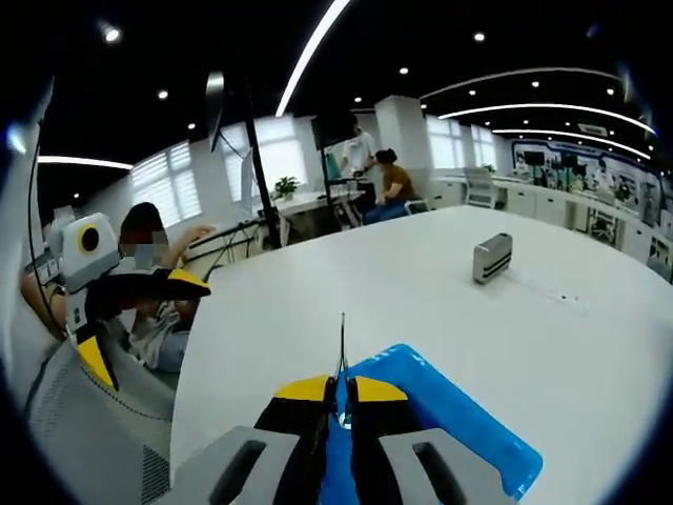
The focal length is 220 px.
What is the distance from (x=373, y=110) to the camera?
12.894 ft

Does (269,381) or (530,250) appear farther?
(530,250)

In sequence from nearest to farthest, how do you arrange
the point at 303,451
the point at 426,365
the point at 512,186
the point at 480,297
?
the point at 303,451, the point at 426,365, the point at 480,297, the point at 512,186

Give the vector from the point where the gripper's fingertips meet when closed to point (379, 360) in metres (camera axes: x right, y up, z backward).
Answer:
(0.029, -0.016, -0.050)

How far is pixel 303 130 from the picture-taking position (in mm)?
3723

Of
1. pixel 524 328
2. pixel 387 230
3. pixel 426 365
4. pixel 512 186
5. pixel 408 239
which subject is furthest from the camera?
pixel 512 186

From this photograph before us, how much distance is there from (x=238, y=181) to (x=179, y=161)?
1.362 meters

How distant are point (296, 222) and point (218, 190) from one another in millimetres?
2160

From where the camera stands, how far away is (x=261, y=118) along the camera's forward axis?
10.974 ft

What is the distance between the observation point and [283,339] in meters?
0.295

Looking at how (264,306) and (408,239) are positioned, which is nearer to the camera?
(264,306)

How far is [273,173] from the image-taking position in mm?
3773

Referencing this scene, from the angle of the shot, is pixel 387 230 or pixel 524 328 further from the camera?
pixel 387 230

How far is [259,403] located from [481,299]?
33.9 centimetres

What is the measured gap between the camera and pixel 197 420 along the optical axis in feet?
0.547

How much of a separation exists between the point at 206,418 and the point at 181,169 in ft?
15.183

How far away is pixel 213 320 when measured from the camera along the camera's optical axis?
0.360 metres

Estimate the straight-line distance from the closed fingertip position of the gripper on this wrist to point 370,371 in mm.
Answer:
59

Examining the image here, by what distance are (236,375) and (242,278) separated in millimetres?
331

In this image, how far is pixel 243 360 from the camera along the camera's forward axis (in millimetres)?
261

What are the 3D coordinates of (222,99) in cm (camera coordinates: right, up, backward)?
(-32.7, 47.2, -42.0)

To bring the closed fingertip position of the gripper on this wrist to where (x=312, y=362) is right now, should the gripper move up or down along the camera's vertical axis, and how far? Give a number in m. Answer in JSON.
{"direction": "down", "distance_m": 0.051}

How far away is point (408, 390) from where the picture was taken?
0.584 feet

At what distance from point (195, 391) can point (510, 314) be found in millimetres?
443

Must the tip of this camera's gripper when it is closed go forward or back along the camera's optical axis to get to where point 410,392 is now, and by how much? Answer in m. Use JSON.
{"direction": "forward", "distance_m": 0.049}

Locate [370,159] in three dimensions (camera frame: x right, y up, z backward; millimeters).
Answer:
(328, 1151, -2132)

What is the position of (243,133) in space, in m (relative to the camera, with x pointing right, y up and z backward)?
(-1.829, 2.578, -3.375)
